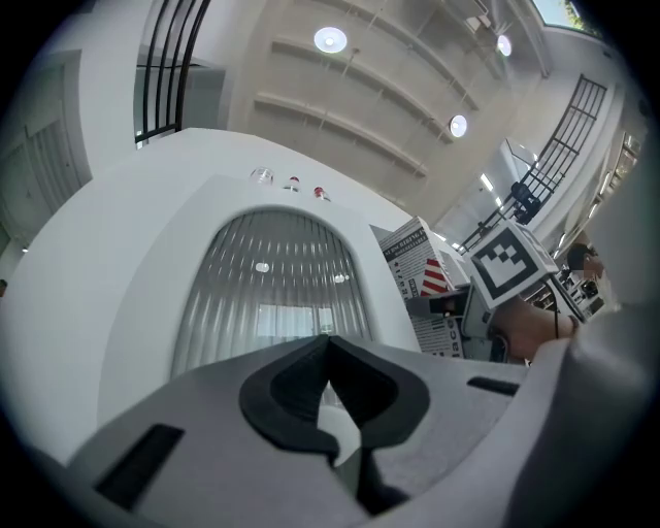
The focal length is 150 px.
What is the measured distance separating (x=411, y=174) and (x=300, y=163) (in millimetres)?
4591

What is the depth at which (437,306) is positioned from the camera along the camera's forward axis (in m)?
0.172

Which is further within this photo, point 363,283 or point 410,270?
point 410,270

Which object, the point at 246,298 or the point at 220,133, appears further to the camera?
the point at 220,133

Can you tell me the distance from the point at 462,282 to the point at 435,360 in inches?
20.53

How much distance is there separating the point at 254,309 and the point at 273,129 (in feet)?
15.053

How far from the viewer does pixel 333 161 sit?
12.662 feet

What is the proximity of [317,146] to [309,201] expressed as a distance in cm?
438.9

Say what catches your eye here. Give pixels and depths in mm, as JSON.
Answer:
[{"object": "book", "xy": [417, 271], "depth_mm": 241}]

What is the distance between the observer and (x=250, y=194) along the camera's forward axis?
0.218 metres

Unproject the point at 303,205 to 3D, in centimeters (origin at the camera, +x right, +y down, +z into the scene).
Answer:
(-4.3, -9.4, 25.0)

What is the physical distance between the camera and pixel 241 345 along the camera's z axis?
10.5cm

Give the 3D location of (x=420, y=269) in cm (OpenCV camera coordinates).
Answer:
(14.9, 1.3, 23.7)

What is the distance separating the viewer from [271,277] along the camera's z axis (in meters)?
0.155

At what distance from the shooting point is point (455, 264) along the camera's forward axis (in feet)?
1.485

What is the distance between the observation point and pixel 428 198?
4.391m

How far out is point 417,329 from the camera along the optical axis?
220 mm

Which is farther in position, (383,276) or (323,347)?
(383,276)
